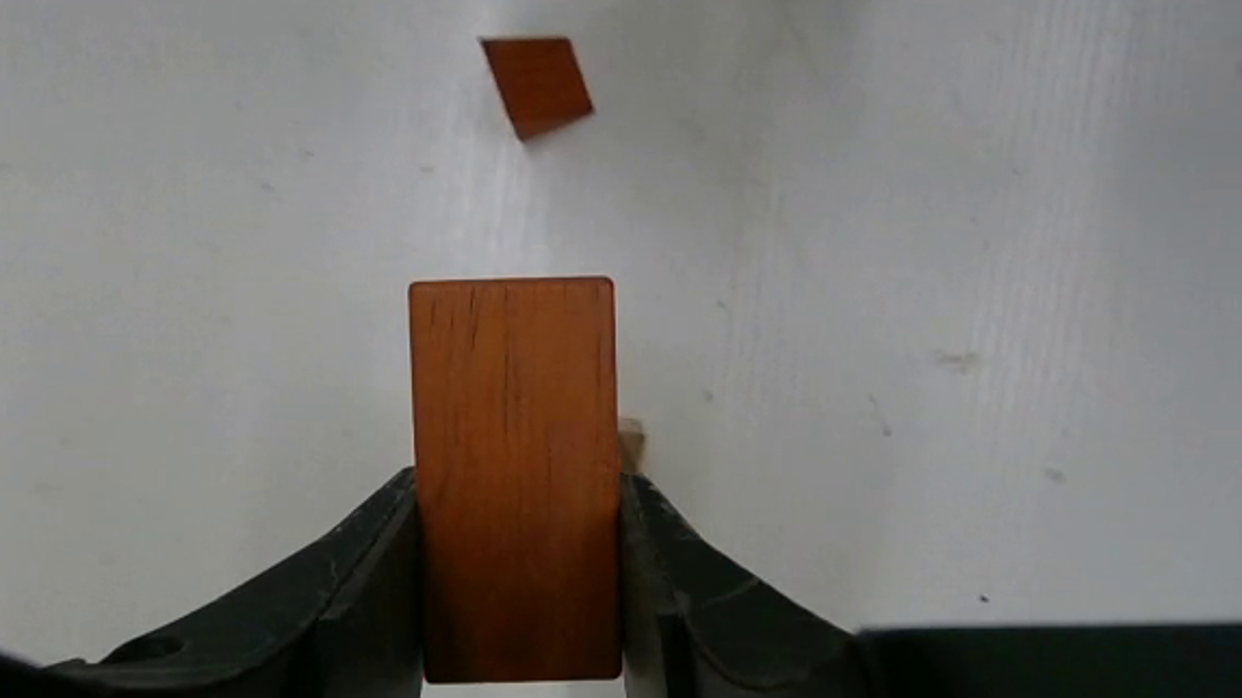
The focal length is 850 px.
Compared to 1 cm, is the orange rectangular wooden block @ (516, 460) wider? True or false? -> true
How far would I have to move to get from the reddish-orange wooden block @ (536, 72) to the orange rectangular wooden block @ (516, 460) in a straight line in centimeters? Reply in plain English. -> Roughly 20.1 cm.
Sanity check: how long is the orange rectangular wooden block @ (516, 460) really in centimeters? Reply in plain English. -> It comes to about 6.0 cm.
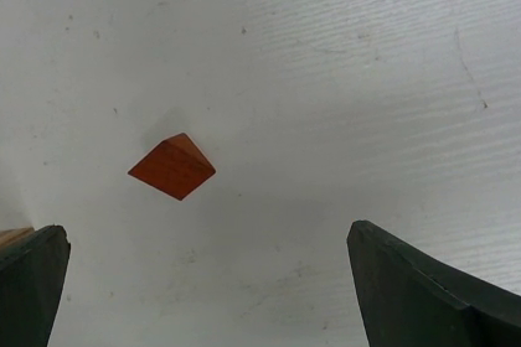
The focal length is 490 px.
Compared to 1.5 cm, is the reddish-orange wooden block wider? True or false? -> true
